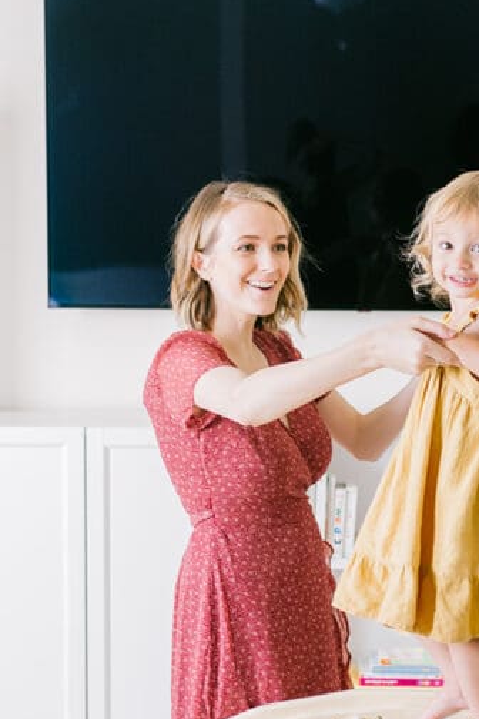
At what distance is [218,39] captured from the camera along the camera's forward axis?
292cm

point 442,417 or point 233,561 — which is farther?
point 233,561

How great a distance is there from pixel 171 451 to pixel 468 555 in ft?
2.07

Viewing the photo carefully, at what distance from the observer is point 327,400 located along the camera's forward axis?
2135 mm

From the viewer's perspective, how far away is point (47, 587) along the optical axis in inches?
115

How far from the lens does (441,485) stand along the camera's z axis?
162 cm

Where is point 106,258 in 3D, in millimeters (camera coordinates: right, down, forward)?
(-335, -255, 3028)

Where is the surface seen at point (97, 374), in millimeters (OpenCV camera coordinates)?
(-370, 37, 3175)

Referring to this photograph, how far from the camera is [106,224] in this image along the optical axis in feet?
9.89

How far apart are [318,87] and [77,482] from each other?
1.12 meters

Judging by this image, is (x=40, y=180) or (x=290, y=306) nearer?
(x=290, y=306)

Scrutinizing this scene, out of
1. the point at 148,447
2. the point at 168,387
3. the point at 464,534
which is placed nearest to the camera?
the point at 464,534

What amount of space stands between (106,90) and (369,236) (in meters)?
0.75

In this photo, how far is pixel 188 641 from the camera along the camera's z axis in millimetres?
2117

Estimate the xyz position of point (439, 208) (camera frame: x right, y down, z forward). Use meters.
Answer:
(0.28, -0.21, 1.61)

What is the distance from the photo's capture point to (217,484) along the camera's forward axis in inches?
79.3

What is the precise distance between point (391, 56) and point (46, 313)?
111 centimetres

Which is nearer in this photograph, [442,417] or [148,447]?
[442,417]

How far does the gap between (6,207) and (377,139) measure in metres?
0.98

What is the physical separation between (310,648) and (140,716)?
0.95 m

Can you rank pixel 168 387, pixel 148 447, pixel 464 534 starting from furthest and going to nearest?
pixel 148 447, pixel 168 387, pixel 464 534

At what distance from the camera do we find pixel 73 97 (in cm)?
297

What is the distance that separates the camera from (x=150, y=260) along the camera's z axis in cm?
302
